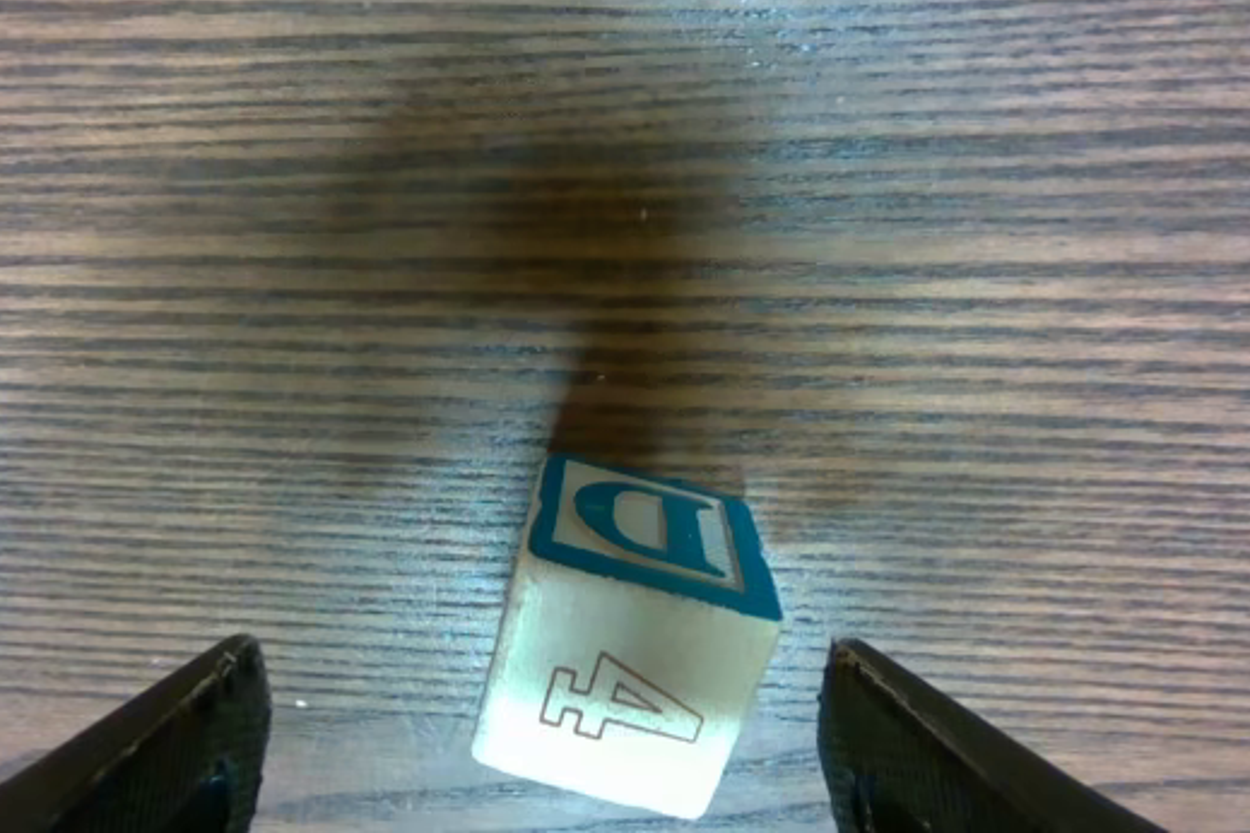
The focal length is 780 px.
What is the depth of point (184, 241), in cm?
10.7
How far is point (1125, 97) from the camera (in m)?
0.091
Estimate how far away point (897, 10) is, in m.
0.090
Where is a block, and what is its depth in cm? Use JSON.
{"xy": [639, 627], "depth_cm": 8.6}
